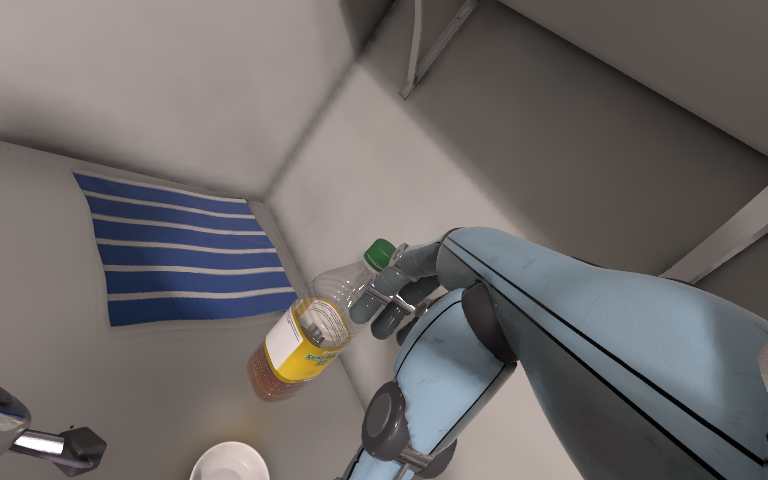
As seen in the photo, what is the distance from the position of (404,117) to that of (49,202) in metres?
0.544

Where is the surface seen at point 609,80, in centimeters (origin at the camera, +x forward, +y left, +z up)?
(44.0, -27.3, 19.3)

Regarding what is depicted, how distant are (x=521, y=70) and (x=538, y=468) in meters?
0.517

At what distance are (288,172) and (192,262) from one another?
0.326 m

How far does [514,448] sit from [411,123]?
1.657ft

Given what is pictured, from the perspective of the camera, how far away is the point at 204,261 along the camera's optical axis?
0.609 meters

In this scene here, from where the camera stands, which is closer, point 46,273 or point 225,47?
point 46,273

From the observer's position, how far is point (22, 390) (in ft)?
1.139

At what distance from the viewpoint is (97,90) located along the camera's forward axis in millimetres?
566

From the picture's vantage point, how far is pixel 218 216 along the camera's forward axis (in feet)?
2.352

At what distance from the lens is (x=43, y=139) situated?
578mm

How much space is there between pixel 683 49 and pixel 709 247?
0.167 meters

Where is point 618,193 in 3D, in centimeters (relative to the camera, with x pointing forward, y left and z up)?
(41.9, -27.0, 5.3)

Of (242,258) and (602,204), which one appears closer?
(602,204)

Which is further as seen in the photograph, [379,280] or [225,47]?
[225,47]

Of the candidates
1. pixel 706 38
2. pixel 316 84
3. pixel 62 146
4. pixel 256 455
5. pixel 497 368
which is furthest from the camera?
pixel 316 84

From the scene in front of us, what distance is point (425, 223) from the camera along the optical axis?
0.581 m

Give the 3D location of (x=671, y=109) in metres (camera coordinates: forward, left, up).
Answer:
(0.398, -0.314, 0.143)

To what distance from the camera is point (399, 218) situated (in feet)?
2.020

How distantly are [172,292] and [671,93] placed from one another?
2.185ft

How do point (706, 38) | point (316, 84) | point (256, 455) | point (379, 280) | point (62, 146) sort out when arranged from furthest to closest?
point (316, 84) > point (62, 146) > point (256, 455) > point (706, 38) > point (379, 280)

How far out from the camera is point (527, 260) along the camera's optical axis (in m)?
0.098

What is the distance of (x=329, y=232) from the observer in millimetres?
723
